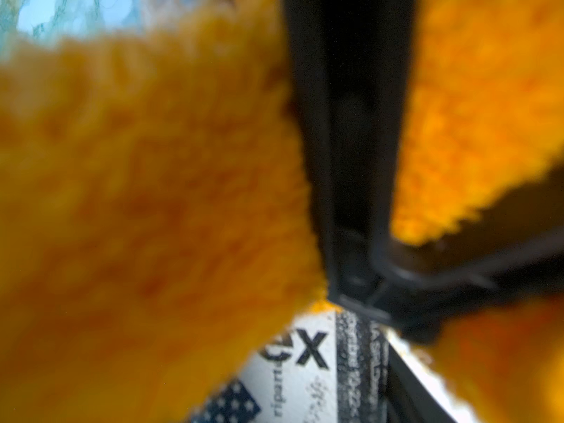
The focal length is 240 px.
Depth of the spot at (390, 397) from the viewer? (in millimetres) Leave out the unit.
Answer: 70
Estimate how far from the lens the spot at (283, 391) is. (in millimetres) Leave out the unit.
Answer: 73
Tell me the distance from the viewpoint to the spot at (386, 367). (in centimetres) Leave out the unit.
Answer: 7.1
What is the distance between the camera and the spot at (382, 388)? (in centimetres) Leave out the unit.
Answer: 7.0
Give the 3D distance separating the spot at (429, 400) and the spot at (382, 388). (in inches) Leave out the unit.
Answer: 0.5
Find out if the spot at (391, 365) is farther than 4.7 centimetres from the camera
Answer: yes
